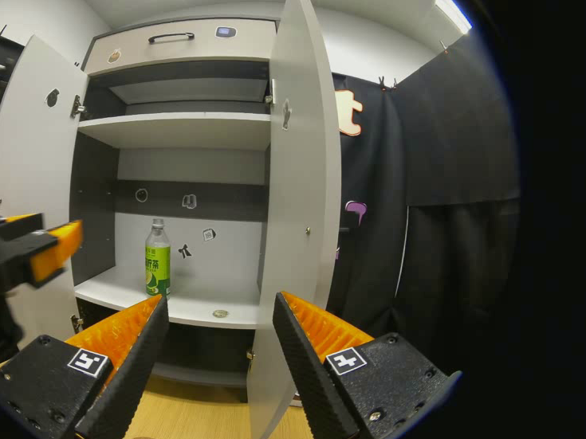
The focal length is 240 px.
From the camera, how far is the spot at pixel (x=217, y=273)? Roughly 26.0 in.
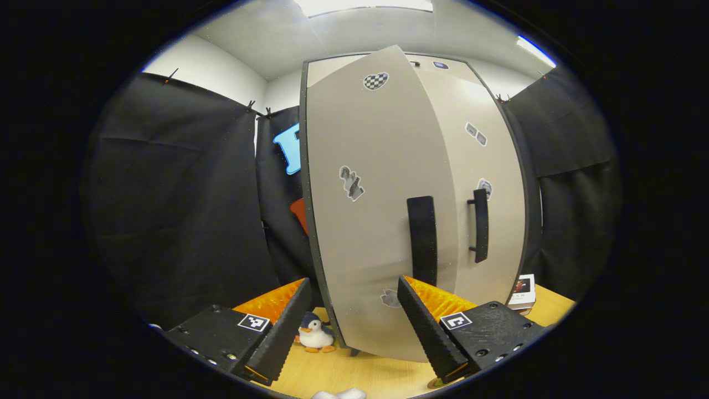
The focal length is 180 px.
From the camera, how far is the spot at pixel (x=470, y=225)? Roughly 10.4 in.
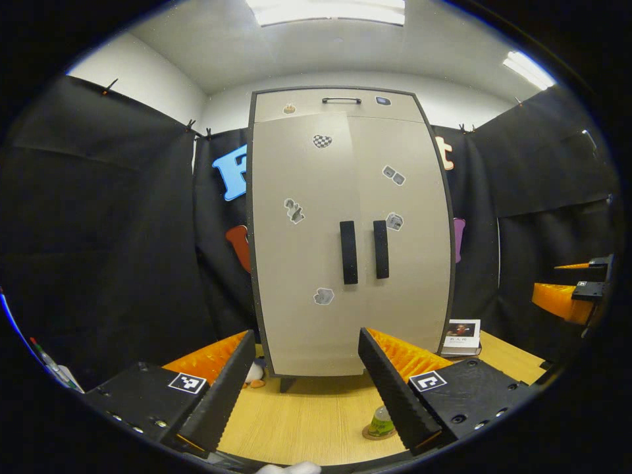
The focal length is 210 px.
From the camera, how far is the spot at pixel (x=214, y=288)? Roughly 47.1 in.
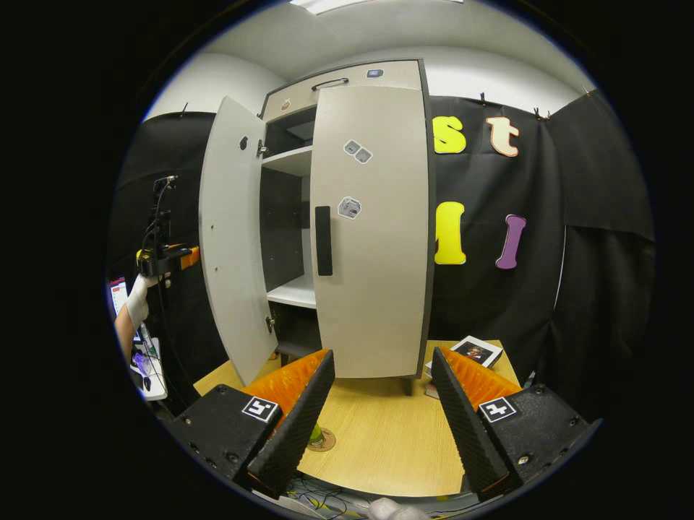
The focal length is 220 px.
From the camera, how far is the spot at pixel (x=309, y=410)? Roughly 3.3 in.
